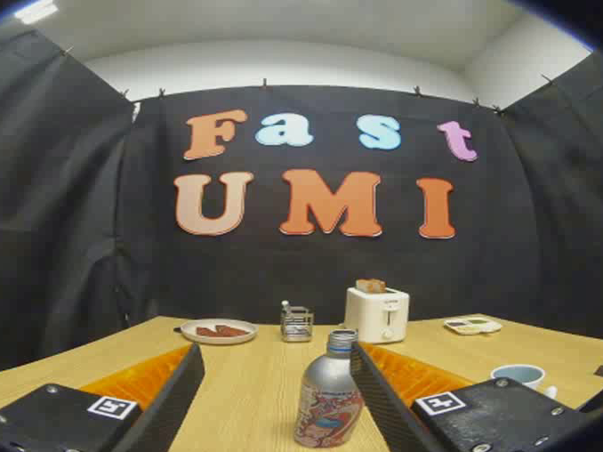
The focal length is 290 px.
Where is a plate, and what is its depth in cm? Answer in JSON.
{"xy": [193, 325], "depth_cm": 75.6}
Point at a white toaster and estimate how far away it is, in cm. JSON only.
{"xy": [375, 311], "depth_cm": 60.4}
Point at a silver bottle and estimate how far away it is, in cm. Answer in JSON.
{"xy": [332, 405], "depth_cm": 21.9}
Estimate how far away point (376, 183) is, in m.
0.848
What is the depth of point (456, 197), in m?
0.806
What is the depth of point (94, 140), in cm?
84.6
